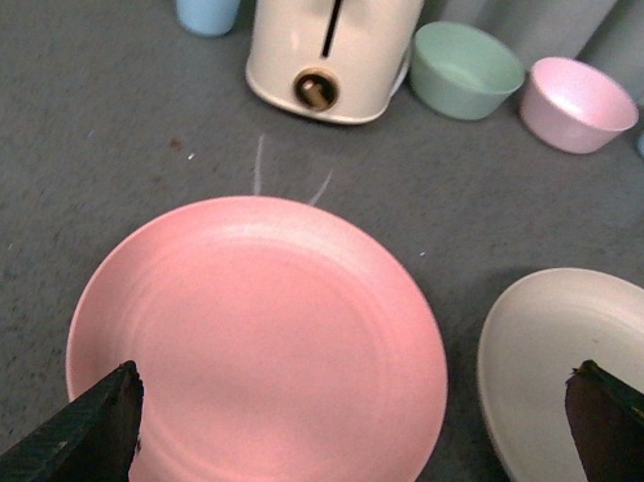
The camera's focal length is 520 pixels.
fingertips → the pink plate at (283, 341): 9.3 in
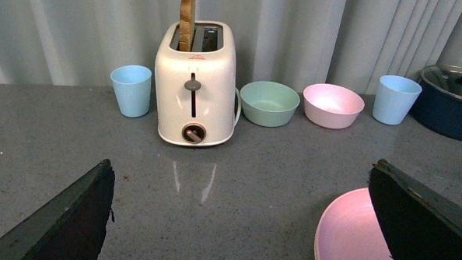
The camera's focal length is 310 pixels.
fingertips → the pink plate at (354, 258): 13.8 in
